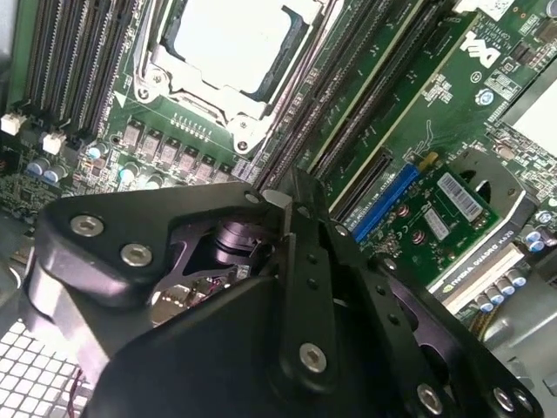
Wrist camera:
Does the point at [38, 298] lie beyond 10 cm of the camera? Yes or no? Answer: no
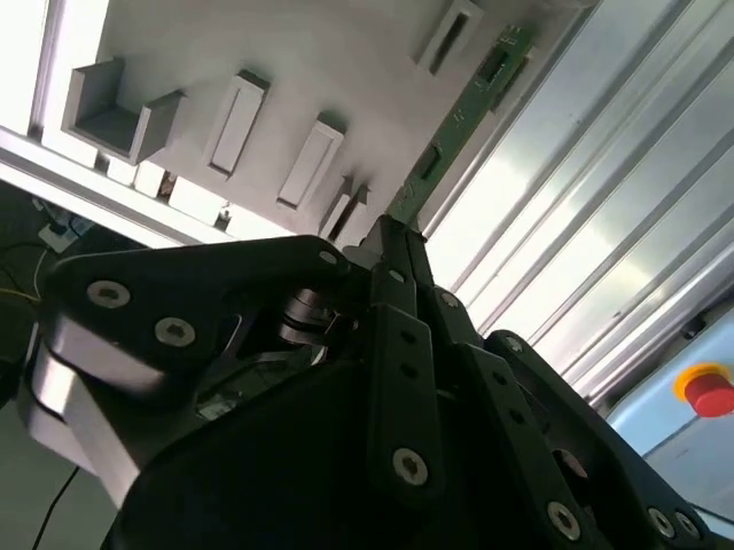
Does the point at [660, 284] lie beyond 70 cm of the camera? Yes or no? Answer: no
